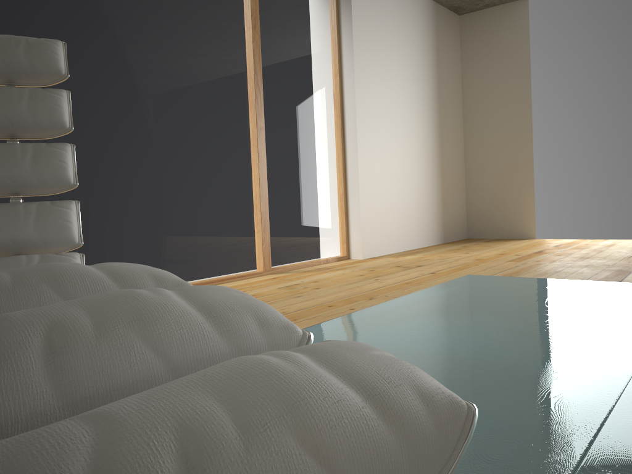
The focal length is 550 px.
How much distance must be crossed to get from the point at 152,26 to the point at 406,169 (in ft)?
8.84

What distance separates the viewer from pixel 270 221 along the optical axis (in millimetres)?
3809

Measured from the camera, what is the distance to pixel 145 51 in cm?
304

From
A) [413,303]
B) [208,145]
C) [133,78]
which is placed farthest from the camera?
[208,145]

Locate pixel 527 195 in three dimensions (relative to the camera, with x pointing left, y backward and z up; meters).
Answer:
(-2.18, -5.65, 0.26)

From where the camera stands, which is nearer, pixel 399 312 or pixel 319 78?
pixel 399 312

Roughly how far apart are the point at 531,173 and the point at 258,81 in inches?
128

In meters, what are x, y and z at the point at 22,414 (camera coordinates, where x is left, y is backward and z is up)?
(0.17, -0.32, -0.11)

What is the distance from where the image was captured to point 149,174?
3.04 metres

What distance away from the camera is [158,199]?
3.09 meters

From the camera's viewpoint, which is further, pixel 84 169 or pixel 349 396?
pixel 84 169

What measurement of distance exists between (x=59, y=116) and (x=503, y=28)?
532 centimetres

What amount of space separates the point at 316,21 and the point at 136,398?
4.30 meters

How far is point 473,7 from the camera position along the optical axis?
5.74m

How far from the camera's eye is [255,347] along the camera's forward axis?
436 millimetres

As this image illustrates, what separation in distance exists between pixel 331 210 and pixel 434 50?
2.25 m

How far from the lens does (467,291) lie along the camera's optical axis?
2.77 meters

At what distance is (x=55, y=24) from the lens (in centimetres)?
264

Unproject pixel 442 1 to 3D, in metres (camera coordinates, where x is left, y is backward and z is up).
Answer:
(-1.28, -5.53, 2.22)

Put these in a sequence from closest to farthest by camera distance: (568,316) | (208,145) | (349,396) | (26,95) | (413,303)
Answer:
(349,396) → (26,95) → (568,316) → (413,303) → (208,145)

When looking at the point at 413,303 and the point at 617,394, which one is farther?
the point at 413,303

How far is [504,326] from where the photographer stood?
199cm

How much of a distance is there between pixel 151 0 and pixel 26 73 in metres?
1.84
